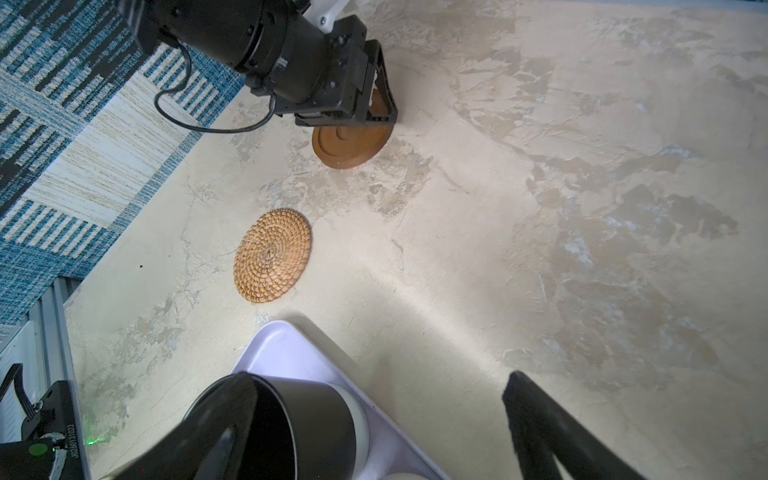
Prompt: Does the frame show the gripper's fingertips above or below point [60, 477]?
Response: above

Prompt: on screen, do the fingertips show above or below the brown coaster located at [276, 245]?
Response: below

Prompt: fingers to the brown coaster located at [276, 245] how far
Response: ~25.5cm

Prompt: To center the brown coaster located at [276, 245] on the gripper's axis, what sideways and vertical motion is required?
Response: left: 11.7cm / down: 6.4cm

